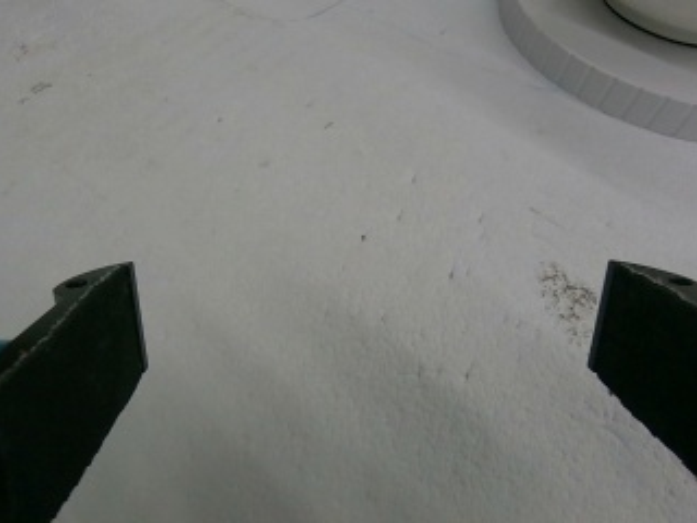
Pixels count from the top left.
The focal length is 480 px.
camera-to-spot at <443, 114> distance: 198 millimeters
the spot at <658, 491> camera range: 123 millimeters
the spot at <545, 232> distance from lens: 167 millimeters
spatial distance the spot at <545, 232> to the spot at <658, 491>: 81 millimeters
farther from lens, the spot at <567, 184> or the spot at <484, 426>: The spot at <567, 184>
depth of the spot at <214, 245>: 155 millimeters
the spot at <530, 347> depth (from camera): 143 millimeters
spatial distance the spot at <484, 426> to the spot at <443, 114>: 125 millimeters
